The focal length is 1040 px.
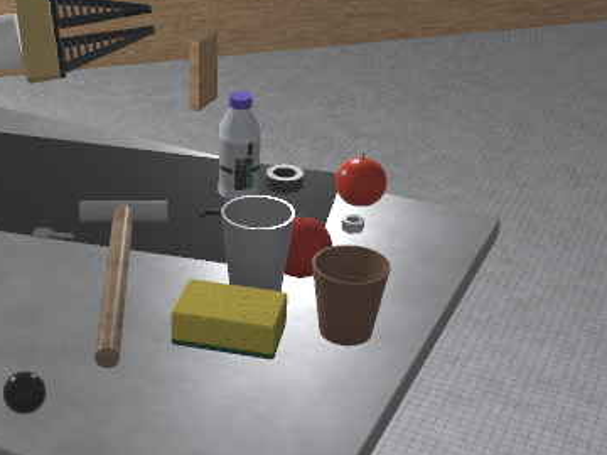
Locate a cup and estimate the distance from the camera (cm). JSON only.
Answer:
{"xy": [348, 302], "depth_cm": 105.3}

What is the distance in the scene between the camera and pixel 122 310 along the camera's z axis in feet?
3.57

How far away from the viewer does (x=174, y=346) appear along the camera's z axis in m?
1.07

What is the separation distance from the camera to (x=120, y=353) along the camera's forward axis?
1.05 metres

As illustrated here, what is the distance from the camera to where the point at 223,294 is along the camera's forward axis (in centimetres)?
108.9

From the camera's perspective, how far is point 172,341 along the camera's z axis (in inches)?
42.11

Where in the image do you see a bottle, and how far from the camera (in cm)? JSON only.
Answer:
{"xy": [240, 149], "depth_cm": 133.4}

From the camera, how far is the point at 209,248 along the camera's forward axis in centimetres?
125.3

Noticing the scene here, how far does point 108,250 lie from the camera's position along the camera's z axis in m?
1.21

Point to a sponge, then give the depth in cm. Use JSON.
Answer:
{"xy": [230, 319], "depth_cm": 104.8}

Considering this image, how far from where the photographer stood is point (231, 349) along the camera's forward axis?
106.1cm
